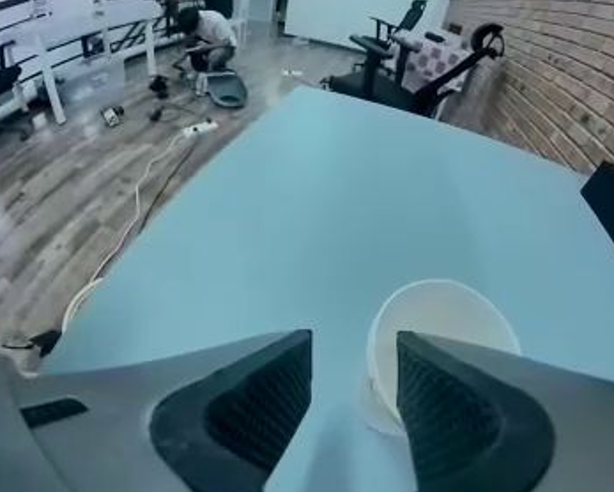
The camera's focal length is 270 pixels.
farther from camera: the surface at (x=181, y=99) or the surface at (x=163, y=181)?
=> surface at (x=181, y=99)
Which lies at a shorter distance from the camera: the surface at (x=114, y=98) or the surface at (x=268, y=245)?
=> surface at (x=268, y=245)
closer one? the surface at (x=310, y=46) / the surface at (x=340, y=250)
=> surface at (x=340, y=250)
